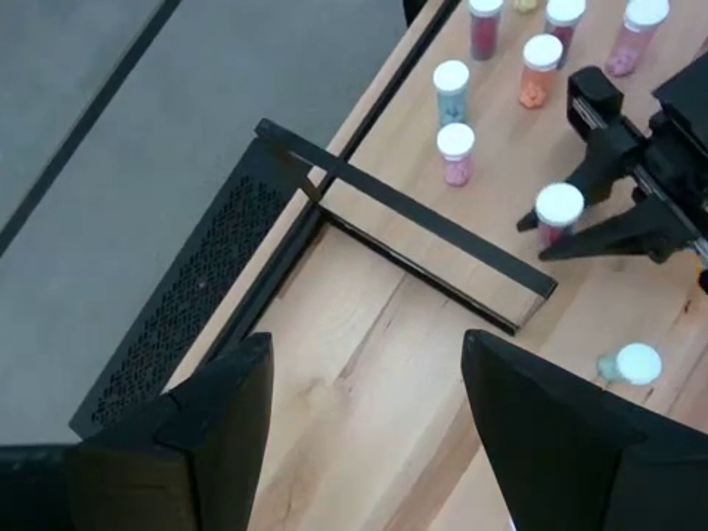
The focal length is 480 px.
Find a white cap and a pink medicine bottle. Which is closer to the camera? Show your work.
White cap: at (559, 201), depth ≈ 29.1 cm
Pink medicine bottle: at (455, 137), depth ≈ 34.6 cm
Compare the depths: 29.1 < 34.6
Answer: white cap
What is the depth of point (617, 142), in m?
0.305
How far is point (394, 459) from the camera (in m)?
0.404
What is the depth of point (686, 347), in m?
0.367
